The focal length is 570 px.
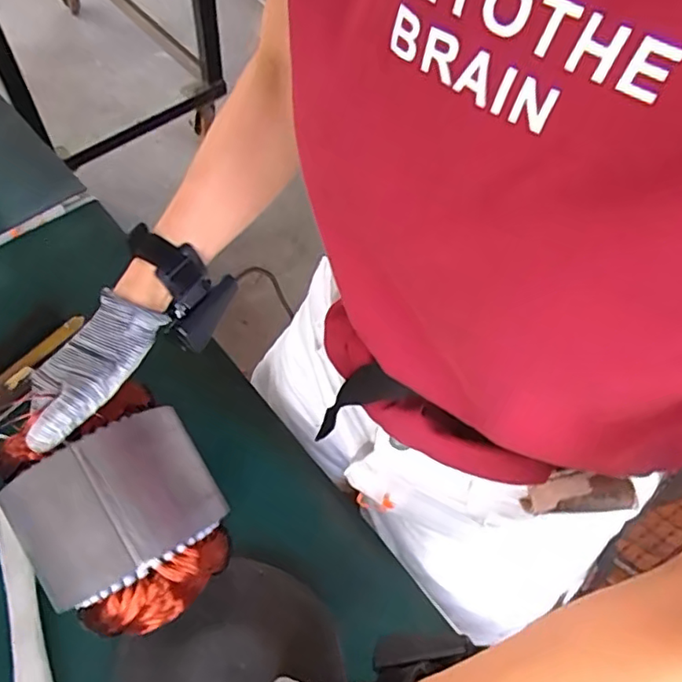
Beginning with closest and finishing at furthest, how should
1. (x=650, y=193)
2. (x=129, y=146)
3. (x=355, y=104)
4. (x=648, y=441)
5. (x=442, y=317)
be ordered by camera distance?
(x=650, y=193)
(x=355, y=104)
(x=442, y=317)
(x=648, y=441)
(x=129, y=146)

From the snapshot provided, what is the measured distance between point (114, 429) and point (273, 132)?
243 millimetres

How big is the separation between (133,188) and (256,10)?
117.0cm

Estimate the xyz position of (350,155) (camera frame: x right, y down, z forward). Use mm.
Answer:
(2, -75, 251)

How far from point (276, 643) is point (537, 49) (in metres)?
0.45

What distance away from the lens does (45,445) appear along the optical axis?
1.211ft

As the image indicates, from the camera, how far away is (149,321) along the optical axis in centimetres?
40.9

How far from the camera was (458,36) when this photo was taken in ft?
0.64

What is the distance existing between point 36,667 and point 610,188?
1.706ft

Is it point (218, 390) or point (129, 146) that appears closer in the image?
point (218, 390)

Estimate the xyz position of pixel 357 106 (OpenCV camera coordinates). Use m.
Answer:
(0.004, -0.089, 0.237)

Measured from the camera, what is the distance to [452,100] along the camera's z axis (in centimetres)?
20.6

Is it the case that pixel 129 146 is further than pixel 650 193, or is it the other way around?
pixel 129 146

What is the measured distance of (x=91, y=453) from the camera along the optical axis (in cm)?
37.0

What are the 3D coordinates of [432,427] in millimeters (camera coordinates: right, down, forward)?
(54, 56, 362)

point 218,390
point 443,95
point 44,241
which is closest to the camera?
point 443,95

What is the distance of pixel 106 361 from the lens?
38.9cm

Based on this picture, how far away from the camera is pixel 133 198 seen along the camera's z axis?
163.8 centimetres

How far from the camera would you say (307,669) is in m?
0.45

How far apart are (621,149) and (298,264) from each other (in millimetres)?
1324

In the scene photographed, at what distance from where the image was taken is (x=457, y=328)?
0.26 metres

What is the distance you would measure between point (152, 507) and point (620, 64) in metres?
0.36
